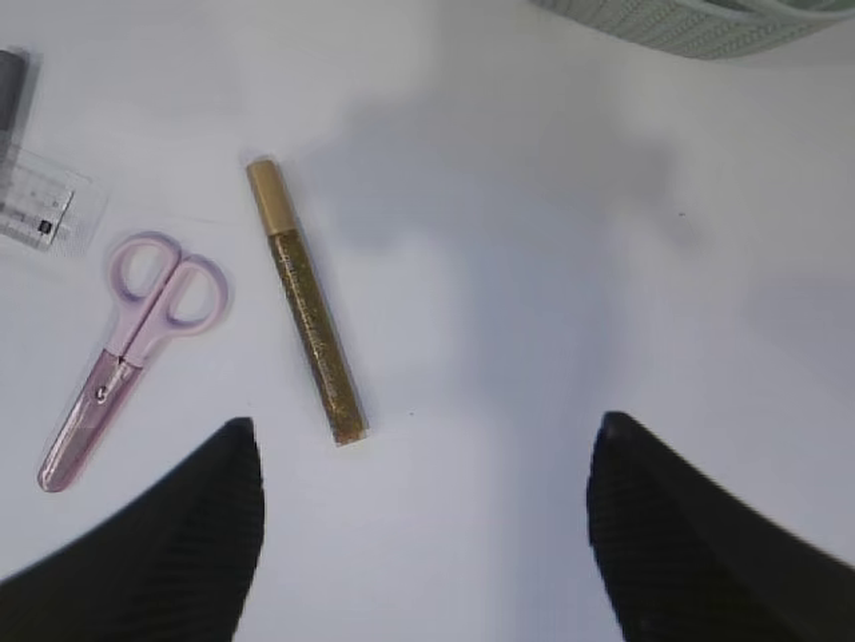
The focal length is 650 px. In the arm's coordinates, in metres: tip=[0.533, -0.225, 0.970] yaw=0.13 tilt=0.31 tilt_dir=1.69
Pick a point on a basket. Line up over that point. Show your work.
Basket: pixel (704, 30)
Going straight down, the gripper lands at: (414, 308)
Gap right in the picture ≈ 0.105 m
Gap up in the picture ≈ 0.108 m
Picture right, in the arm's axes = (cos(yaw), sin(yaw)) = (cos(0.13), sin(0.13)) = (0.992, 0.130)
Picture up, in the arm's axes = (-sin(yaw), cos(yaw)) = (-0.130, 0.992)
Move = gap right * picture right + gap up * picture up = 0.105 * (0.992, 0.130) + 0.108 * (-0.130, 0.992) = (0.090, 0.121) m
Target = tip + move = (0.533, -0.225) + (0.090, 0.121) = (0.623, -0.104) m
Distance to move = sqrt(0.090^2 + 0.121^2) = 0.151 m
Lined up before moving (within 0.02 m)? 0.151 >= 0.02, so no
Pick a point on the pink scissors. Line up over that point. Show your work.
Pink scissors: pixel (147, 321)
Going straight down, the gripper lands at: (414, 308)
Gap right in the picture ≈ -0.118 m
Gap up in the picture ≈ -0.006 m
Picture right, in the arm's axes = (cos(yaw), sin(yaw)) = (cos(0.13), sin(0.13)) = (0.992, 0.130)
Picture up, in the arm's axes = (-sin(yaw), cos(yaw)) = (-0.130, 0.992)
Move = gap right * picture right + gap up * picture up = -0.118 * (0.992, 0.130) + (-0.006) * (-0.130, 0.992) = (-0.116, -0.021) m
Target = tip + move = (0.533, -0.225) + (-0.116, -0.021) = (0.417, -0.246) m
Distance to move = sqrt((-0.116)^2 + (-0.021)^2) = 0.118 m
Lined up before moving (within 0.02 m)? 0.118 >= 0.02, so no
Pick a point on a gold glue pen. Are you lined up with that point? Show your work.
Gold glue pen: pixel (289, 253)
Going straight down, the gripper lands at: (414, 308)
Gap right in the picture ≈ -0.054 m
Gap up in the picture ≈ 0.025 m
Picture right, in the arm's axes = (cos(yaw), sin(yaw)) = (cos(0.13), sin(0.13)) = (0.992, 0.130)
Picture up, in the arm's axes = (-sin(yaw), cos(yaw)) = (-0.130, 0.992)
Move = gap right * picture right + gap up * picture up = -0.054 * (0.992, 0.130) + 0.025 * (-0.130, 0.992) = (-0.057, 0.018) m
Target = tip + move = (0.533, -0.225) + (-0.057, 0.018) = (0.476, -0.207) m
Distance to move = sqrt((-0.057)^2 + 0.018^2) = 0.060 m
Lined up (within 0.02 m)? 0.060 >= 0.02, so no
